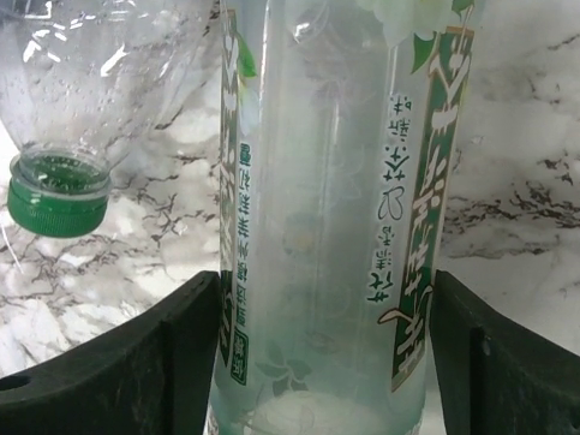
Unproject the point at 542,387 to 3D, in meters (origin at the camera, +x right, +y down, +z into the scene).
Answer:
(0.033, 0.022, 0.065)

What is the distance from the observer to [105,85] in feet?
0.566

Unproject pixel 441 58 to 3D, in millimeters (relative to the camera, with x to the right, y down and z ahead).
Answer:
(31, -32, 102)

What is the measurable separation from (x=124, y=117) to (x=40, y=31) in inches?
1.70

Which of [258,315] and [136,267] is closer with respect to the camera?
[258,315]

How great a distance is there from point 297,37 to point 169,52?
102mm

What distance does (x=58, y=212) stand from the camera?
18.5cm

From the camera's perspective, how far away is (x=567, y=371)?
0.242 feet

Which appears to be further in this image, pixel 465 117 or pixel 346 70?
pixel 465 117

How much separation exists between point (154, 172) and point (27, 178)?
4.7 cm

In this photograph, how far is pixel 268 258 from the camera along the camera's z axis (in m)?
0.117

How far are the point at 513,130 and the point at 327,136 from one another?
0.068 metres

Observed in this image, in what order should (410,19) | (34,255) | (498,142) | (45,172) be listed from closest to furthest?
(410,19), (498,142), (45,172), (34,255)

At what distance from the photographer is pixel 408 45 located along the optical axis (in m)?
0.099

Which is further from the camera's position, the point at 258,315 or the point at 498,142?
the point at 498,142

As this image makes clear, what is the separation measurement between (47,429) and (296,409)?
7.2 cm

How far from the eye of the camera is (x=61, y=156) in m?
0.185

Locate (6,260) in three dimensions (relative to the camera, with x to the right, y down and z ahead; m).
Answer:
(-0.144, 0.022, 0.284)

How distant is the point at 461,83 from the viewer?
0.110 meters

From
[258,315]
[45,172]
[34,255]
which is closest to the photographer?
[258,315]

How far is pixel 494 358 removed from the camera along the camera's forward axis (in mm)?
83

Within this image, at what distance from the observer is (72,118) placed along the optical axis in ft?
0.585

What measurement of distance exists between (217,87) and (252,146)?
0.284 feet
